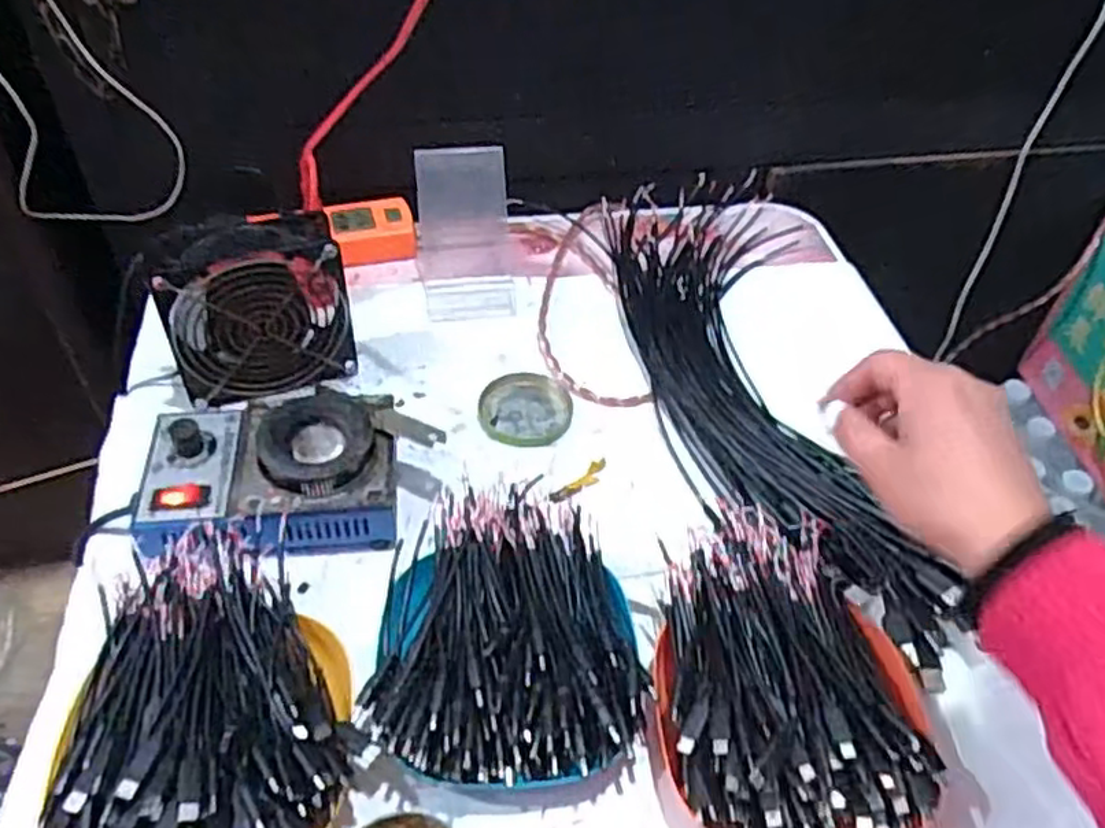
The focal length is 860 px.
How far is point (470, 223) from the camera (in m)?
0.66
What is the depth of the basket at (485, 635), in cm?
47.6
